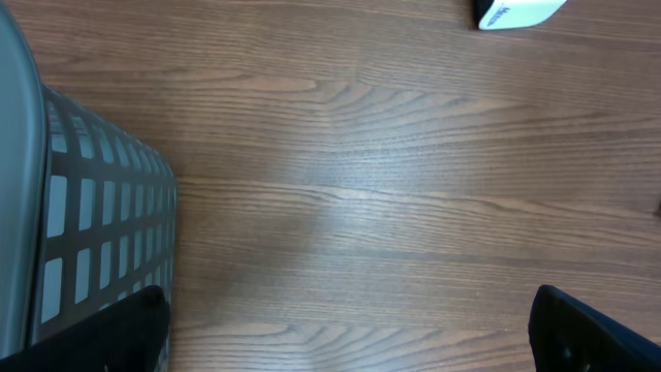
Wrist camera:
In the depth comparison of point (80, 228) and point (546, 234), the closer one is point (80, 228).
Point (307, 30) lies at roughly 39.4 cm from the camera.
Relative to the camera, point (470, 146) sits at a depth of 41.0 cm.
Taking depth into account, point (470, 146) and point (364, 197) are 14.6 cm apart.
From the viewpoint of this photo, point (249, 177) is 38.6 cm away.
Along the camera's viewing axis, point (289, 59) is 39.2 cm out.
